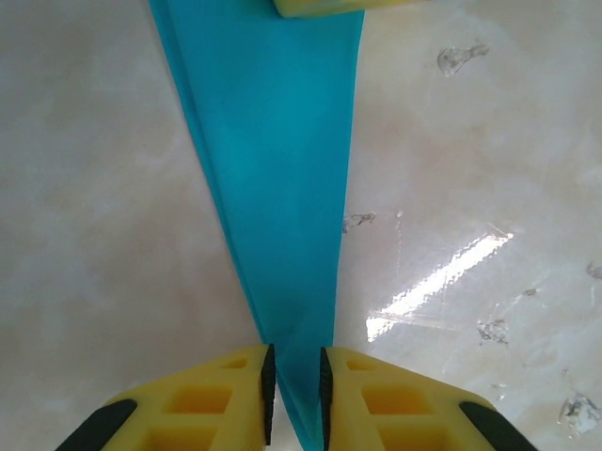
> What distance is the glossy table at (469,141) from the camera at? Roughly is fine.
The glossy table at (469,141) has a depth from the camera of 4 inches.
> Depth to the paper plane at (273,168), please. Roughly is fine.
The paper plane at (273,168) has a depth from the camera of 4 inches.
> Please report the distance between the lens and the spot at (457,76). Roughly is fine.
Measured from the camera, the spot at (457,76) is 4 inches away.
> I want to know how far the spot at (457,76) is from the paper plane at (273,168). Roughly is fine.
The 3D distance between the spot at (457,76) and the paper plane at (273,168) comes to 2 inches.
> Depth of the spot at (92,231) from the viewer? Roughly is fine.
The spot at (92,231) appears at a camera distance of 4 inches.
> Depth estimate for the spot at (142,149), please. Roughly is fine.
From where the picture was taken, the spot at (142,149) is about 4 inches away.
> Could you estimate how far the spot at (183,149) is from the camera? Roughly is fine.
The estimated depth of the spot at (183,149) from the camera is 4 inches.
